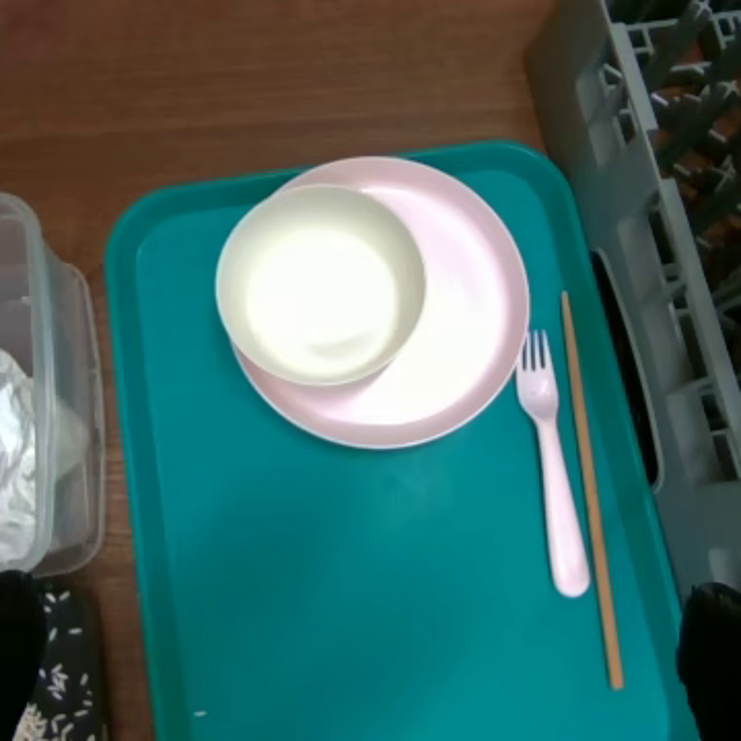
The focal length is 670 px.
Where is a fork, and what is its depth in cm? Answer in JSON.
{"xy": [538, 390], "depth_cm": 41.5}
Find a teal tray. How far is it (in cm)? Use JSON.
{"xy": [359, 618], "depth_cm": 38.9}
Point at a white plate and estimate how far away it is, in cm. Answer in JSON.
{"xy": [400, 408], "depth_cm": 41.0}
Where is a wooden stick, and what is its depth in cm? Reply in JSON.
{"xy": [571, 338], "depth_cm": 42.6}
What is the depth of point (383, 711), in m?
0.379
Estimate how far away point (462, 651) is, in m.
0.387
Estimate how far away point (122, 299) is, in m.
0.410
